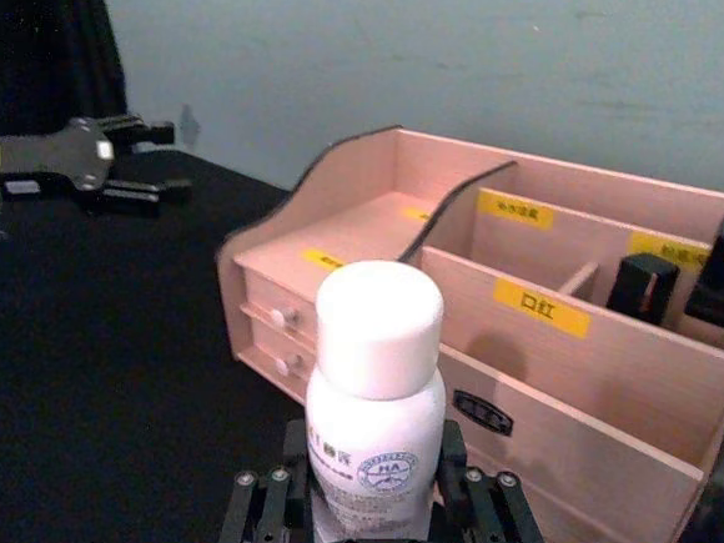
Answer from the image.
Find out if the white cap seen at (x=380, y=330) is farther than 17 centimeters from the camera
Answer yes or no. No
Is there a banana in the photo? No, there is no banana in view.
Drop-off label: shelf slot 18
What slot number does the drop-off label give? The label gives slot 18.
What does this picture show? A gripper holds a white bottle in front of a light wooden organizer with yellow labels, with part of another robot gripper visible at the left.
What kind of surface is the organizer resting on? A black surface
Would you say the point at (x=496, y=124) sits under 70 centimeters away from the camera? Answer yes or no. Yes
Okay, how far behind the point at (x=591, y=466) does the point at (x=526, y=206) sit? 10.6 centimeters
